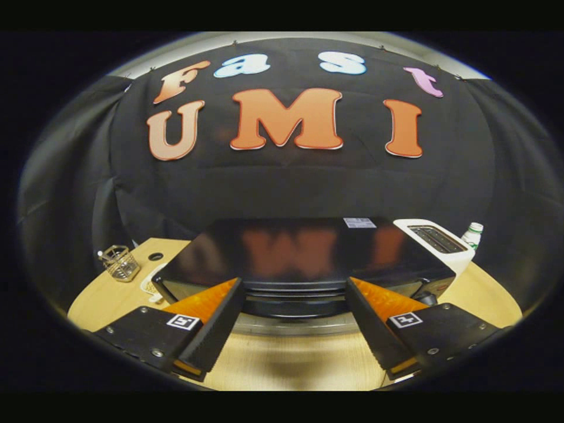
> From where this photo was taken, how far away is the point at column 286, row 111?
58.3 cm or so.
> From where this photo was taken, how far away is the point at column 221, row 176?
69.4 cm or so.
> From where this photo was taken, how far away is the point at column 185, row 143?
66.9 cm or so.
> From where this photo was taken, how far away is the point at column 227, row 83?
56.6 cm or so.
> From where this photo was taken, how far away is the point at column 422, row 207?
62.7 cm or so.
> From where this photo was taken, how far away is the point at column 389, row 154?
58.9 cm or so.
